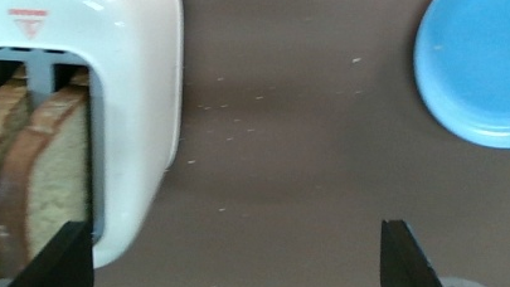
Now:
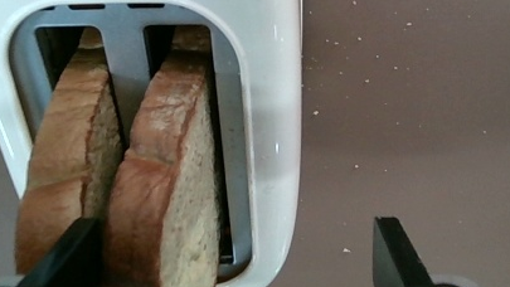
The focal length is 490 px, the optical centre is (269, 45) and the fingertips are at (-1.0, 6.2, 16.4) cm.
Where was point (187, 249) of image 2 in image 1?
[53, 195]
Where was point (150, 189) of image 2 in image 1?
[31, 142]
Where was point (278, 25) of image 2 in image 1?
[129, 69]
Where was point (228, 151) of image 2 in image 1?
[95, 148]
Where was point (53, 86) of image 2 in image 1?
out of view
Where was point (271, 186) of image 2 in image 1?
[120, 175]
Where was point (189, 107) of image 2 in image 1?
[67, 108]
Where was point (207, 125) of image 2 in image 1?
[82, 128]
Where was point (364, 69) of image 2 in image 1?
[227, 130]
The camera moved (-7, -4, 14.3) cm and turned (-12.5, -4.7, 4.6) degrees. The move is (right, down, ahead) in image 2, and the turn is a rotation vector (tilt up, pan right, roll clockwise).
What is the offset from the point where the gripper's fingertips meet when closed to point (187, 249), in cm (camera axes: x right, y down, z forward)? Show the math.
In image 1: (53, 195)
Lens distortion: small
Without the rotation = (53, 195) rotated by (12.5, 4.7, -4.6) degrees = (115, 95)
Shift in y = 95 - 249 = -154 px
Pixels from centre = 95 - 45 = 50 px
Depth = (focal length * move down - pixels from centre * move ahead) / shift = (490 * (-4) - 50 * 14.3) / (-154) = (-1960 - 715) / (-154) = -2675 / (-154) = 17.4 cm
Right of the camera = (x - centre x) * depth / focal length = (187 - 269) * 17.4 / 490 = -2.9 cm
Down from the camera = (y - centre y) * depth / focal length = (249 - 45) * 17.4 / 490 = 7.2 cm
From the fingertips = (right, down, depth) - fingertips = (-2.9, 7.2, 17.4) - (-1.0, 6.2, 16.4) = (-1.9, 1.0, 1.0) cm
Between the fingers? maybe
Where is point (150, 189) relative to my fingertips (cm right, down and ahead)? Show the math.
In image 1: (31, 142)
Lens distortion: small
Without the rotation = (31, 142) rotated by (12.5, 4.7, -4.6) degrees = (87, 49)
Shift in y = 49 - 189 = -140 px
Pixels from centre = 49 - 45 = 4 px
Depth = (focal length * move down - pixels from centre * move ahead) / shift = (490 * (-4) - 4 * 14.3) / (-140) = (-1960 - 57.2) / (-140) = -2017.2 / (-140) = 14.4 cm
Right of the camera = (x - centre x) * depth / focal length = (150 - 269) * 14.4 / 490 = -3.5 cm
Down from the camera = (y - centre y) * depth / focal length = (189 - 45) * 14.4 / 490 = 4.2 cm
From the fingertips = (right, down, depth) - fingertips = (-3.5, 4.2, 14.4) - (-1.0, 6.2, 16.4) = (-2.5, -2.0, -2.0) cm
Between the fingers? no
